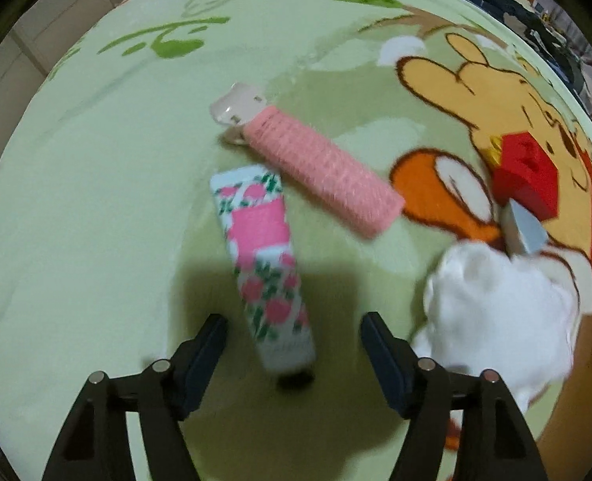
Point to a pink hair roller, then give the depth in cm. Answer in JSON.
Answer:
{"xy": [321, 174], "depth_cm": 10.4}

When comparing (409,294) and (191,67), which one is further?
(191,67)

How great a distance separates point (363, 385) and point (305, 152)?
11.2 centimetres

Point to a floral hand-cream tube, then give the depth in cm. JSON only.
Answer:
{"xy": [261, 265], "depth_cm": 9.9}

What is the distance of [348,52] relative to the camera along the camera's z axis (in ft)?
0.482

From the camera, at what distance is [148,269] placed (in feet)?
0.343

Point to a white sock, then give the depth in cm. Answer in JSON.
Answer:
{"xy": [494, 304], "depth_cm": 7.4}

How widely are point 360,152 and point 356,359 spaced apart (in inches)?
4.19

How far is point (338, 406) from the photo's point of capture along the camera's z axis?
0.095 metres

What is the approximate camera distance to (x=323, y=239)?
11.2 centimetres

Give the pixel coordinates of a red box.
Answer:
(526, 178)

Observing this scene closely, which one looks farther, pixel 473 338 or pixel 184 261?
pixel 184 261

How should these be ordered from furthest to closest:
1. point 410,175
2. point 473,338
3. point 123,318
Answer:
point 410,175 > point 123,318 > point 473,338

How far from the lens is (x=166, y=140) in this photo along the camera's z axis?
12.1cm

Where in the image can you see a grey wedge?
(523,230)

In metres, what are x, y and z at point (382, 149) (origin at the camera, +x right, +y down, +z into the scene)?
(0.049, -0.053, 0.126)

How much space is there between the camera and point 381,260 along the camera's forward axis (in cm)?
11.1

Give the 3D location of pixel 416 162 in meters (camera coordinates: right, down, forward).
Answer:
(0.071, -0.047, 0.126)

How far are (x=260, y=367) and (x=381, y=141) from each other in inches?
5.34

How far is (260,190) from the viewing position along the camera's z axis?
11.2 cm

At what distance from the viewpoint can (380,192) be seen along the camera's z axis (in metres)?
0.101

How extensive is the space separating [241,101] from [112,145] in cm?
10.0
